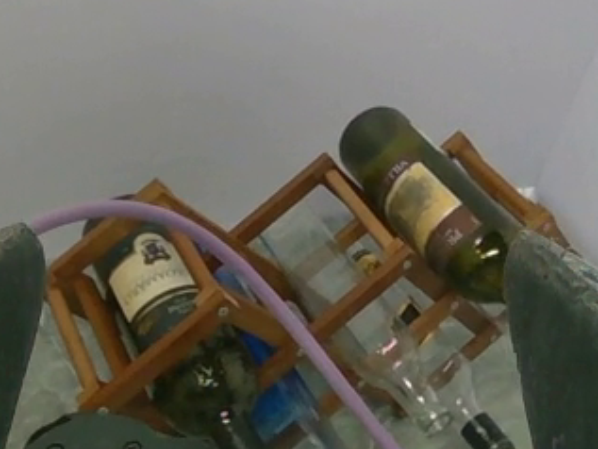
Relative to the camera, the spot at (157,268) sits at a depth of 62.2 cm.
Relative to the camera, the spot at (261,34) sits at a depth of 80.5 cm.
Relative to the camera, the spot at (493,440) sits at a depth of 69.2 cm.
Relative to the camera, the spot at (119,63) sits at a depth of 75.8 cm.
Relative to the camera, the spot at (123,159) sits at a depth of 83.3 cm.
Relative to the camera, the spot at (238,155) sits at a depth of 89.7 cm.
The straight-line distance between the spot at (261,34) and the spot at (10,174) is 28.0 cm.
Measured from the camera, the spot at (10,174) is 78.6 cm away.
